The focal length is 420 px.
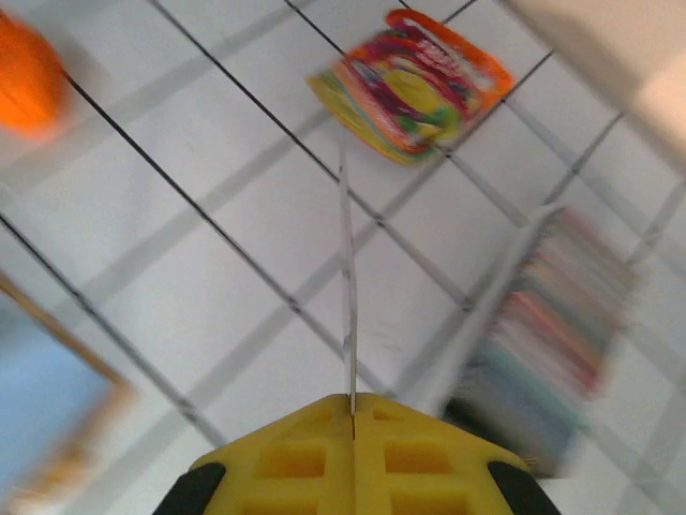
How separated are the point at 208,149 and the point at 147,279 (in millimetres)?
112

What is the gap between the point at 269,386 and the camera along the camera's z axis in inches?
11.48

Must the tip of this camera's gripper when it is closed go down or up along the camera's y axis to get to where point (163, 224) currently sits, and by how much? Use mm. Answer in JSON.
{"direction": "up", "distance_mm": 62}

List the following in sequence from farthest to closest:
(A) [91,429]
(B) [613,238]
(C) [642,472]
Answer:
(B) [613,238] > (C) [642,472] > (A) [91,429]

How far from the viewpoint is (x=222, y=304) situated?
11.84 inches

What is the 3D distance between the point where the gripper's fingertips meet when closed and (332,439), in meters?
0.02

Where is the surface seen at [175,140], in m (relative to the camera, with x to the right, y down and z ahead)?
(-0.131, -0.095, 0.329)

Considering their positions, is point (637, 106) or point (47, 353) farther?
point (637, 106)

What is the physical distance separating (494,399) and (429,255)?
0.415ft

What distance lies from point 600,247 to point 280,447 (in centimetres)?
33.3

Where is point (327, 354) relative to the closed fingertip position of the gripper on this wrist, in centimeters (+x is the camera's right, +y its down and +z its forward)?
(-1.3, 3.3, 21.4)

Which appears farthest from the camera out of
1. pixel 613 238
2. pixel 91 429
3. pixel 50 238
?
pixel 613 238

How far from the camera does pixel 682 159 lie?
1.491 feet

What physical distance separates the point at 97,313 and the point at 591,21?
1.783 feet

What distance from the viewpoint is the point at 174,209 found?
31.3 cm

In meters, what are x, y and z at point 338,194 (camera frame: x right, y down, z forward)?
(-0.004, -0.055, 0.347)

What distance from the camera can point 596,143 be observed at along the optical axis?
1.418 feet

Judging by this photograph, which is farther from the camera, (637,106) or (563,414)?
(637,106)

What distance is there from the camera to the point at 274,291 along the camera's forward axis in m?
0.31

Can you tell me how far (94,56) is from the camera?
334 millimetres

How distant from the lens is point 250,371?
0.29 metres

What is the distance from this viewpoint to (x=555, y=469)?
0.859 ft

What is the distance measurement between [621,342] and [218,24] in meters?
0.45

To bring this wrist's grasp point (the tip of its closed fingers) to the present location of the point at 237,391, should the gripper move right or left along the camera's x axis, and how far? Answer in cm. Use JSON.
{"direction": "left", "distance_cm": 7.3}

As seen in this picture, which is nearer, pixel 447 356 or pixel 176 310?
pixel 176 310

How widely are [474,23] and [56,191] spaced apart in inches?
16.60

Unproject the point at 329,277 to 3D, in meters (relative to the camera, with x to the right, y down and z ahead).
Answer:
(-0.010, 0.012, 0.325)
